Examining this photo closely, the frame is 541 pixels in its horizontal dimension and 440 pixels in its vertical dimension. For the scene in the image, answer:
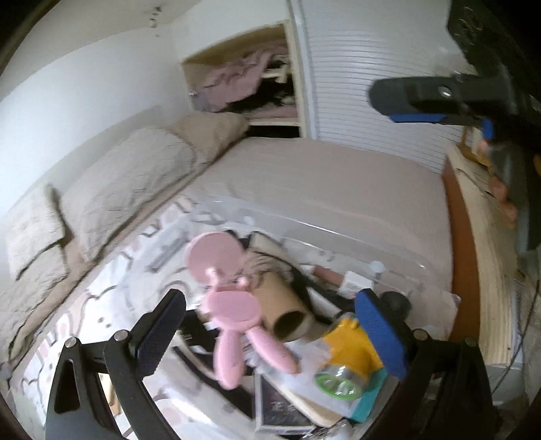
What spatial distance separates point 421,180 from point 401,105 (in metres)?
0.714

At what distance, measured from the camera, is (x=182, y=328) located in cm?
17.9

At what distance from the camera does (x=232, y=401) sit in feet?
0.567

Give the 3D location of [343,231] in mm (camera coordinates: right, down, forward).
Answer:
(193, -1, 511)

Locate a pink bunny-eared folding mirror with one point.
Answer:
[233,315]

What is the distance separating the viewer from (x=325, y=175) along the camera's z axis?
0.697m

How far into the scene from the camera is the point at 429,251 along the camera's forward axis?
0.387 meters

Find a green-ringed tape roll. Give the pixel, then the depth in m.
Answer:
(338, 382), 0.142 m

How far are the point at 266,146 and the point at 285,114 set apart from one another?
22.8 cm

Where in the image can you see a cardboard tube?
(287, 311)

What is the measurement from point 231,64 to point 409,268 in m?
1.274

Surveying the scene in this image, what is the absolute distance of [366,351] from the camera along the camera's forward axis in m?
0.155

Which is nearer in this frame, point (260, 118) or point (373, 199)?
point (373, 199)

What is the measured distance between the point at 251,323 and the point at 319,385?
0.100 metres

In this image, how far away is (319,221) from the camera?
553 millimetres

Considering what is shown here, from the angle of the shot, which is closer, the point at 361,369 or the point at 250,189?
the point at 361,369

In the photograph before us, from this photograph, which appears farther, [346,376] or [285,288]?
[285,288]

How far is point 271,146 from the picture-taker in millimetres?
937

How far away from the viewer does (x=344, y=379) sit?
127mm

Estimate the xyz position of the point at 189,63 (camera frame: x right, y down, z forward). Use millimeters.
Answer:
(-523, -1113, 967)
